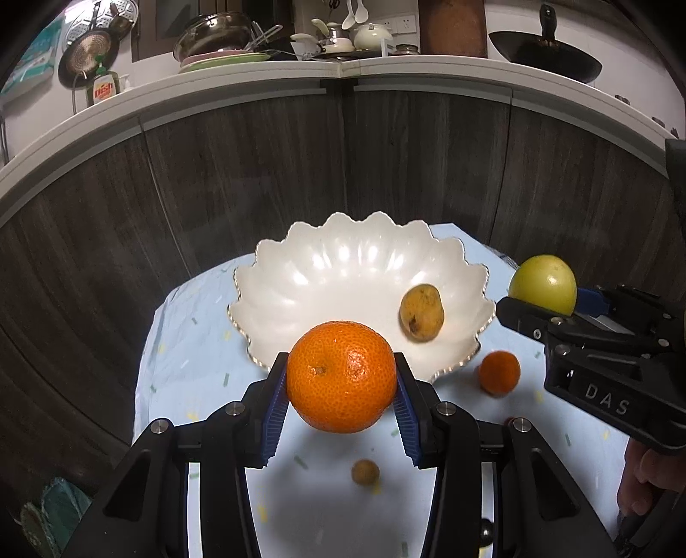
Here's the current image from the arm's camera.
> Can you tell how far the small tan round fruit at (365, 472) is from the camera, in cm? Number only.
16.8
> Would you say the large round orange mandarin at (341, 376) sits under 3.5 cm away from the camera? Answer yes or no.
no
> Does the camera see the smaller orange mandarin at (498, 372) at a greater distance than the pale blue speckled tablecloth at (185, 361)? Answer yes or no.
no
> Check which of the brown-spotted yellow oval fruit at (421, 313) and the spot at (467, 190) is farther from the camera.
spot at (467, 190)
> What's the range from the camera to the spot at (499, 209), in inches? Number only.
16.3
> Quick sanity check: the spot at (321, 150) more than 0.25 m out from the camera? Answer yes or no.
yes
